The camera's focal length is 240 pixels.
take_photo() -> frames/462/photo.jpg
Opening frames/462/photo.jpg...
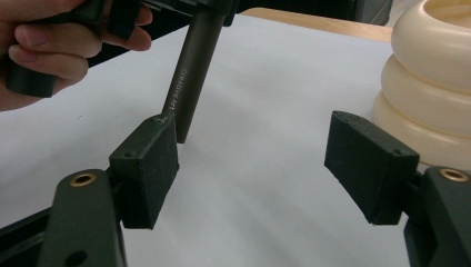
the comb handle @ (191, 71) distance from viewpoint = 14 centimetres.
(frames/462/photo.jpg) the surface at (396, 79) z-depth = 17 centimetres.
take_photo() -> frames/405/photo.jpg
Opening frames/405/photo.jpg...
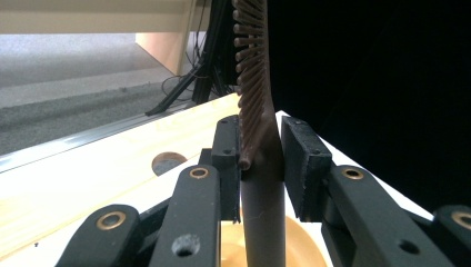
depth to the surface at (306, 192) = 8 centimetres.
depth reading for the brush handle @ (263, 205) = 9 centimetres.
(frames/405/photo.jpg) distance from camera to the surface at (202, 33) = 171 centimetres.
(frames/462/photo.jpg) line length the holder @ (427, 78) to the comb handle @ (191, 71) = 14 centimetres.
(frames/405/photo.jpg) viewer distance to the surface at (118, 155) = 31 centimetres.
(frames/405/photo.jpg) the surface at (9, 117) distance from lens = 109 centimetres.
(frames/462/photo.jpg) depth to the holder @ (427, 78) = 15 centimetres.
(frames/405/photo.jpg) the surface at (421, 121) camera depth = 86 centimetres.
